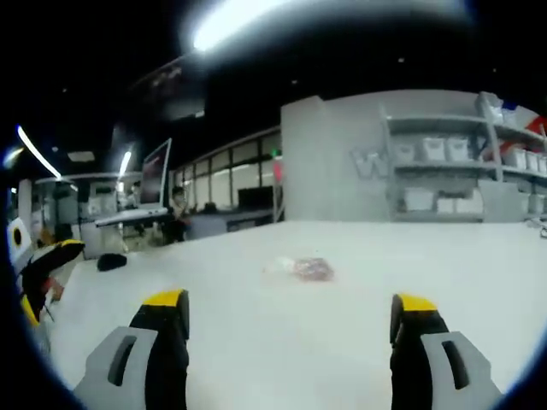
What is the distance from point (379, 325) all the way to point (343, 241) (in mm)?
447

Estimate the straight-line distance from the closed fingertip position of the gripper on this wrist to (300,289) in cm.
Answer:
16.6

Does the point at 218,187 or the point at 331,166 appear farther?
the point at 218,187

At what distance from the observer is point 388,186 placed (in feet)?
7.209

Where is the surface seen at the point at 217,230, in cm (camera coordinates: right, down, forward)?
(-87.7, 23.3, 222.4)

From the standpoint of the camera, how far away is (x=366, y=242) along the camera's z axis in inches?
21.71

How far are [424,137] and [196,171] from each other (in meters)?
5.826

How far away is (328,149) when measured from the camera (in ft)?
8.527

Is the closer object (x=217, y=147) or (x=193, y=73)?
(x=193, y=73)

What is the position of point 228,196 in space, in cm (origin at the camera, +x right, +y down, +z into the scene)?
(-144.6, -41.3, 445.4)

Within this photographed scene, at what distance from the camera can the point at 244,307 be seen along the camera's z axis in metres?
0.226

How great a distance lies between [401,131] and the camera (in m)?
1.919

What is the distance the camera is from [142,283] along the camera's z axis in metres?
0.256

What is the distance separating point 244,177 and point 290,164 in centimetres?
171.2

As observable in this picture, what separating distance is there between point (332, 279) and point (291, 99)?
10.717 ft

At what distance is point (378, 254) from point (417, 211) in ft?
6.326

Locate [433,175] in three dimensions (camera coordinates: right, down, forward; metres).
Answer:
(2.051, -0.508, 1.851)

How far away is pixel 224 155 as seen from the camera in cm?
449.1

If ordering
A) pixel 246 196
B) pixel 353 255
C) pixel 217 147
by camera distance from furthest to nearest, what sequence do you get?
1. pixel 217 147
2. pixel 246 196
3. pixel 353 255

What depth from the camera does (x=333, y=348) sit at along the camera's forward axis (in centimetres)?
13.8

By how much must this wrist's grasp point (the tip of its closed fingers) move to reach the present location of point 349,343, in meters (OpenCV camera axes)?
(0.053, 0.078, 0.013)

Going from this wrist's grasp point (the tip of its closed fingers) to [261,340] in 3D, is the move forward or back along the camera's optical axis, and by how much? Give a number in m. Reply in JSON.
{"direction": "forward", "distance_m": 0.030}

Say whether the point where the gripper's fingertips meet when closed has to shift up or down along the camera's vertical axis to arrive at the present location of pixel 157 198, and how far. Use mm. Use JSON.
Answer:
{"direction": "up", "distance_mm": 102}

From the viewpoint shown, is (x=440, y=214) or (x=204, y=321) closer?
(x=204, y=321)

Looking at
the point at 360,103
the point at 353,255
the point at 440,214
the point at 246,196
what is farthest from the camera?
the point at 246,196

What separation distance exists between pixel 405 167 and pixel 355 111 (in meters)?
1.233

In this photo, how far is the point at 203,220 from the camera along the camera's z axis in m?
2.324
